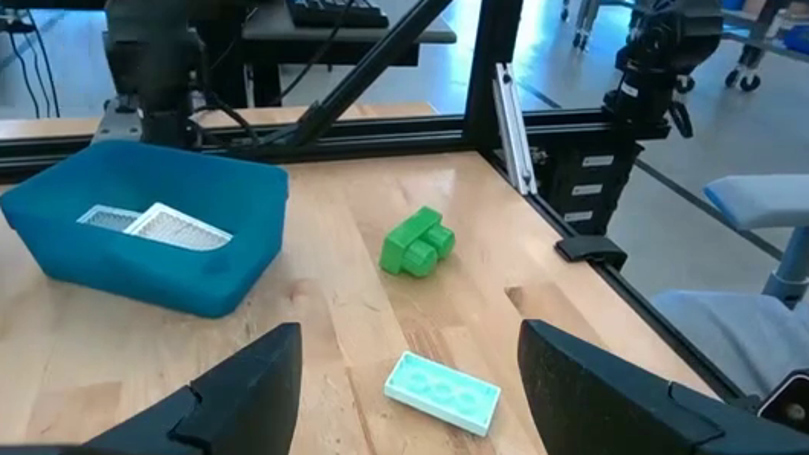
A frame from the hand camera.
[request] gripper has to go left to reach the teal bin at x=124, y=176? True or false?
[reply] true
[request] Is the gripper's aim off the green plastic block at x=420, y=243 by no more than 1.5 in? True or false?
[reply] false
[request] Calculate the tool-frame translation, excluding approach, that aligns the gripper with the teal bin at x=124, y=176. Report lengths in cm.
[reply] Go 22.6 cm left and 3.3 cm down.
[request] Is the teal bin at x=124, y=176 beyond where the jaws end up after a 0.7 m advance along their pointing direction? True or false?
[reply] false
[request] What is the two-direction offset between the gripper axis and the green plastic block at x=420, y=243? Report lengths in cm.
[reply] You'd move 3.6 cm right and 7.5 cm down.
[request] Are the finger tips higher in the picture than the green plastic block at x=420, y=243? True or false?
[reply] False.
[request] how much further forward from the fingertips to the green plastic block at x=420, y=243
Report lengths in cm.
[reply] The green plastic block at x=420, y=243 is 27.9 cm ahead.
